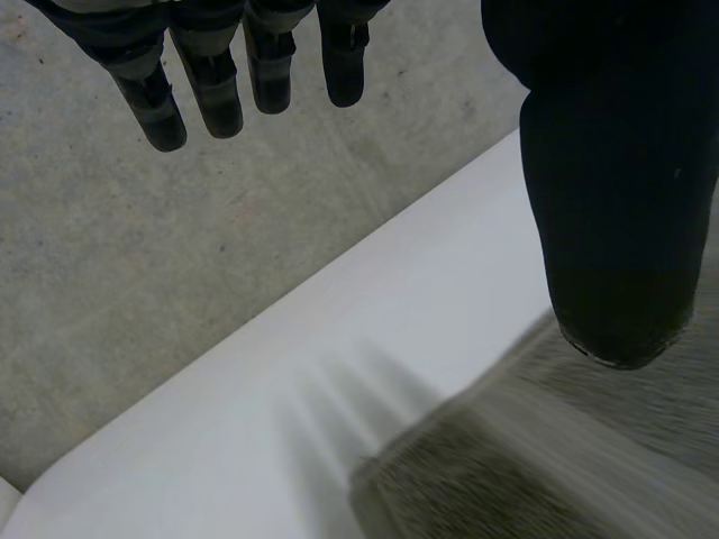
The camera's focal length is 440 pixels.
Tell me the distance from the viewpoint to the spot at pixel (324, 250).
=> 62.5 centimetres
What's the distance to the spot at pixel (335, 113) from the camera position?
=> 60.1 centimetres
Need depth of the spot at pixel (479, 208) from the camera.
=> 52.0 centimetres
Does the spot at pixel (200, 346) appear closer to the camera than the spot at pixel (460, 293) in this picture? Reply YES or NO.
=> NO
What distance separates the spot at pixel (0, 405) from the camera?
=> 51.0 centimetres
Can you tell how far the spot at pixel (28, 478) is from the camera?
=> 52.4 centimetres
